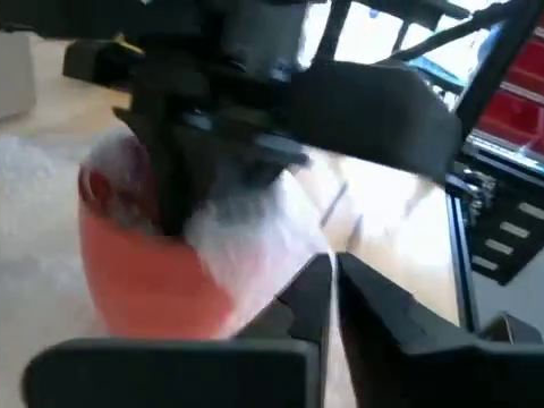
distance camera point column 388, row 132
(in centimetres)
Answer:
9.7 centimetres
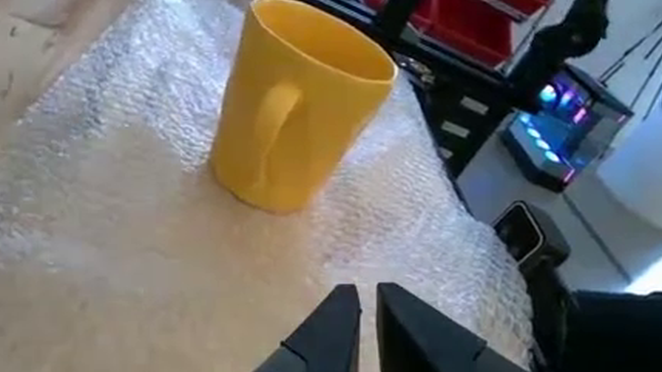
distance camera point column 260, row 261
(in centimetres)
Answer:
26.6 centimetres
